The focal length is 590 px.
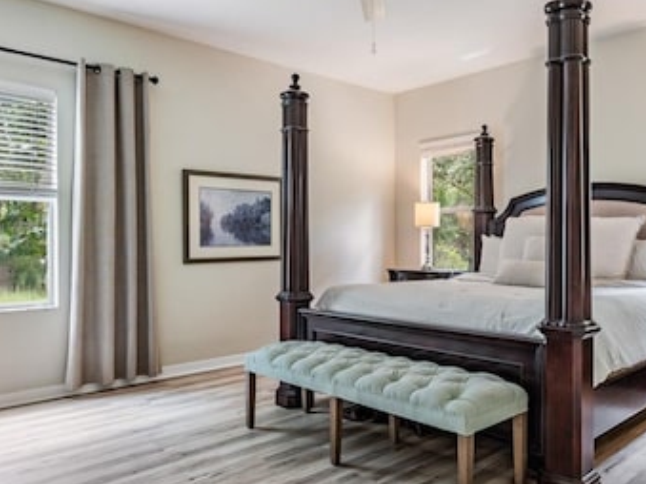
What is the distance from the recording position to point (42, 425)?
3778 millimetres

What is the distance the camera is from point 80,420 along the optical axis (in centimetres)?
386

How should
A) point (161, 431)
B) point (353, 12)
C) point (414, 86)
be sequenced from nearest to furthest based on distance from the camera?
point (161, 431) < point (353, 12) < point (414, 86)

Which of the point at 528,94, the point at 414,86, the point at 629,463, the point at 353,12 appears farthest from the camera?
the point at 414,86

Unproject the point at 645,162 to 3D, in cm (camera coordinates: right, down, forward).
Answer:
(257, -63, 442)

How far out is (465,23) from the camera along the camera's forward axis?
14.8 feet

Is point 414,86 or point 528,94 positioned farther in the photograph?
point 414,86

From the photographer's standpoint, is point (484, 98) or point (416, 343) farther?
point (484, 98)

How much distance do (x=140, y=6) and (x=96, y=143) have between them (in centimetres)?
104

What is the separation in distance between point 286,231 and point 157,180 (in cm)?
159

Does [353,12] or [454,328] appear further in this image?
[353,12]

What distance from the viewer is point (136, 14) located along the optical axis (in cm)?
463

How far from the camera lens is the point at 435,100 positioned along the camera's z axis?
6259mm

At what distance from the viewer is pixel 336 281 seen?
243 inches

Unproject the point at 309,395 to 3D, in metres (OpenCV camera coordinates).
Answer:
(-0.07, 1.00, 3.80)

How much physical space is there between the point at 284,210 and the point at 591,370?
2.21 m

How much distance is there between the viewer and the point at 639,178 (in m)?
4.44

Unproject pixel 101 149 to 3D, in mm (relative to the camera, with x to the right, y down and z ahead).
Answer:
(-1597, -672, 4580)

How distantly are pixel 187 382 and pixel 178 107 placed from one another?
2.26m

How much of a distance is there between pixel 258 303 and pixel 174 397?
4.76 feet

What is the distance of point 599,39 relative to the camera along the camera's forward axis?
467 centimetres

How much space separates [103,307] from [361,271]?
9.03 feet

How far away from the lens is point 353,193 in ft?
20.7
